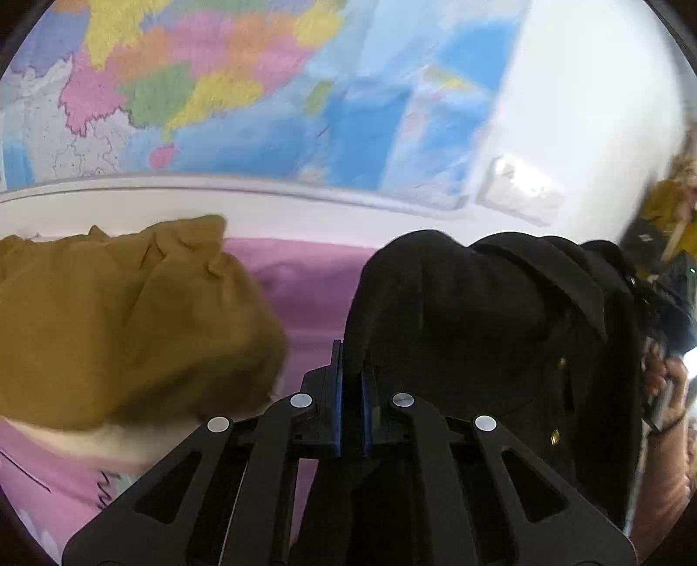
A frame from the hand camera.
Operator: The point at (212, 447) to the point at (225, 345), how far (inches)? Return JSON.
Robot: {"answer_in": 6.5}
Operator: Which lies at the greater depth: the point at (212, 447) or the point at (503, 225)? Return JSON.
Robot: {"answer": "point at (503, 225)"}
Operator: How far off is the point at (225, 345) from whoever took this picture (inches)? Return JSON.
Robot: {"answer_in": 7.9}
